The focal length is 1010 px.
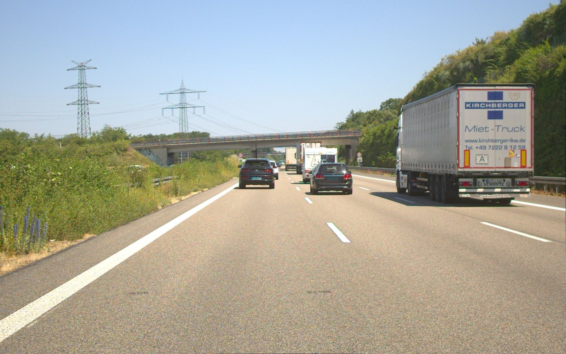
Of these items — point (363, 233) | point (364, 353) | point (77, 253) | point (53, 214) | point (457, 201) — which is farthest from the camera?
point (457, 201)

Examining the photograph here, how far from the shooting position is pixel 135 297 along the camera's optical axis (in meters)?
11.3

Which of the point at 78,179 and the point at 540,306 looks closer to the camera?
the point at 540,306

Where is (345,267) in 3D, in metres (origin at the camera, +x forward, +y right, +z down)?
(14.67, 0.94, 1.36)

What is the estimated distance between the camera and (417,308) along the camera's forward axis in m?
10.5

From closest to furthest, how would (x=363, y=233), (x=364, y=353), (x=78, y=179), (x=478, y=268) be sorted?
(x=364, y=353) < (x=478, y=268) < (x=363, y=233) < (x=78, y=179)

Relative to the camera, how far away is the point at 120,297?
37.2ft

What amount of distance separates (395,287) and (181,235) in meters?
9.11

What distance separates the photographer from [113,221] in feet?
72.6

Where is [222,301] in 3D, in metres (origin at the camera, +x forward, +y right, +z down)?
(11.09, -0.65, 1.39)

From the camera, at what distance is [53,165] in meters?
24.5

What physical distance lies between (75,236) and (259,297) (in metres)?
8.80

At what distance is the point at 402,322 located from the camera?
31.7 ft

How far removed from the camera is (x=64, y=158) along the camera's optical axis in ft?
82.7

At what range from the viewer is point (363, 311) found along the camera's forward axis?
10.3 m

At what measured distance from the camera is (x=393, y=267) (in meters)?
14.7

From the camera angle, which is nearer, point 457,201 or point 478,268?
point 478,268

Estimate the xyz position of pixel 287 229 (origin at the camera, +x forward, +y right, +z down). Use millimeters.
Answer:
(22821, 146, 1248)

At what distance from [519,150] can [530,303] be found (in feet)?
71.5

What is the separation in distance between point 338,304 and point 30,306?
129 inches

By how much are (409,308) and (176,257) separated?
629 centimetres

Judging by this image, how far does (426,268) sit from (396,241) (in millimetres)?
4759
